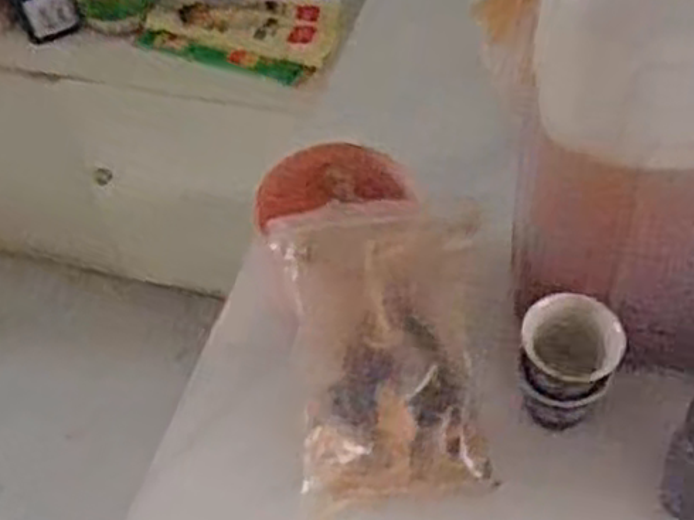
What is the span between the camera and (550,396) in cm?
54.3

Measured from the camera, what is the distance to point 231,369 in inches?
24.32

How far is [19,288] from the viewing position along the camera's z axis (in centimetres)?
159.1

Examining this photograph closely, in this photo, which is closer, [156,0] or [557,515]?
[557,515]

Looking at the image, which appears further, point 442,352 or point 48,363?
point 48,363

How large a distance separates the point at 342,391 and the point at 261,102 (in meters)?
0.692

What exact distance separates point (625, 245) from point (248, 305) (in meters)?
0.248

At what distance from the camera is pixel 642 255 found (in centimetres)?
51.0

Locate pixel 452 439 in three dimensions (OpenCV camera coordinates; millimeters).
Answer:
(58, 99, 534)

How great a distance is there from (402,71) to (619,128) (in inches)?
14.92

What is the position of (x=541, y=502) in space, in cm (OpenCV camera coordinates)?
(10.9, 13.5, 53.9)

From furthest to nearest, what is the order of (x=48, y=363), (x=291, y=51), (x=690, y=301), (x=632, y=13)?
(x=48, y=363) → (x=291, y=51) → (x=690, y=301) → (x=632, y=13)

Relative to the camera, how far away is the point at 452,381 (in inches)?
21.19

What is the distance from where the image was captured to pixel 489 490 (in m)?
0.549

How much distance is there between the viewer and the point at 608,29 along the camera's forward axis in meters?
0.430

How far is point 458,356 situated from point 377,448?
0.068m

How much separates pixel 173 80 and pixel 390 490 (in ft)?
2.705

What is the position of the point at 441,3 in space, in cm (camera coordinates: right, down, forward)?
(7.6, -20.7, 79.2)

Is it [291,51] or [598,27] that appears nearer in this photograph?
[598,27]

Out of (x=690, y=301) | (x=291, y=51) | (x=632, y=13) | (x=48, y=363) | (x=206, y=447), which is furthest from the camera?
(x=48, y=363)

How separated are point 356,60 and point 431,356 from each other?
37.5cm

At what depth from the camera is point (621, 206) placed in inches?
19.22

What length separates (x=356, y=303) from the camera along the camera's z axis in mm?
556
